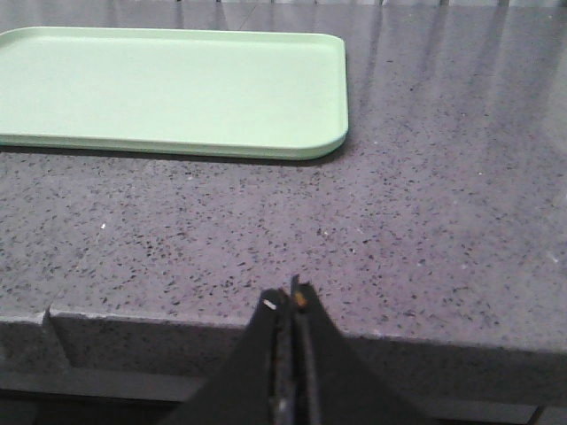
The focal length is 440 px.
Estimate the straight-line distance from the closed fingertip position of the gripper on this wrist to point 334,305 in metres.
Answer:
0.071

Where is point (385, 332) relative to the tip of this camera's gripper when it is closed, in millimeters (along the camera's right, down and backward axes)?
(38, 19, -55)

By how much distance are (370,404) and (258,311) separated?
39 millimetres

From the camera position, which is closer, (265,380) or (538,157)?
(265,380)

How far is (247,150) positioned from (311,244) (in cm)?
8.8

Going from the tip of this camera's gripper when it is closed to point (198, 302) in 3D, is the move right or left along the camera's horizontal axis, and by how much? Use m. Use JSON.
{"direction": "left", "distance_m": 0.038}

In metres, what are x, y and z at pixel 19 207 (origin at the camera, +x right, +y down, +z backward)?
(-0.144, 0.003, -0.242)

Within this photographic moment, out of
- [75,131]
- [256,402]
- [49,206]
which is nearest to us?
[256,402]

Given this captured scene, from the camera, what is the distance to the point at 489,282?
193mm

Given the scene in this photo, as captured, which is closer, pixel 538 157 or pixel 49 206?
pixel 49 206

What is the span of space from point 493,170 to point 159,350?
0.217m

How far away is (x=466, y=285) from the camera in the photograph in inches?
7.58

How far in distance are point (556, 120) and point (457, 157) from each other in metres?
0.105

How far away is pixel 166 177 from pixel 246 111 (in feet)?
0.339

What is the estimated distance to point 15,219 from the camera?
0.233m

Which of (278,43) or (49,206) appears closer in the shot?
(49,206)

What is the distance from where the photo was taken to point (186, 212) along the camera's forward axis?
0.237m

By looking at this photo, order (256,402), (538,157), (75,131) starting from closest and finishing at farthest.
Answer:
(256,402), (538,157), (75,131)

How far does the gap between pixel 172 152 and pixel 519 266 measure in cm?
20.6

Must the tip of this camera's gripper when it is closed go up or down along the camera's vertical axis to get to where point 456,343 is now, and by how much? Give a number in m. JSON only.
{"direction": "down", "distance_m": 0.022}

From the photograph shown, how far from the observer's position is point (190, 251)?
211 millimetres

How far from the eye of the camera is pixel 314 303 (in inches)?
4.01

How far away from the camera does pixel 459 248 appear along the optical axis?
0.212 m

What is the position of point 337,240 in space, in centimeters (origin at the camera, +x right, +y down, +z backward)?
(2.8, 1.9, -21.8)

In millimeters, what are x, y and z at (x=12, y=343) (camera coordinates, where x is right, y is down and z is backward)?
(-112, 59, -184)

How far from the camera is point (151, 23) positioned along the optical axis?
58.1 centimetres

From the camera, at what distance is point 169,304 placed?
0.604 ft
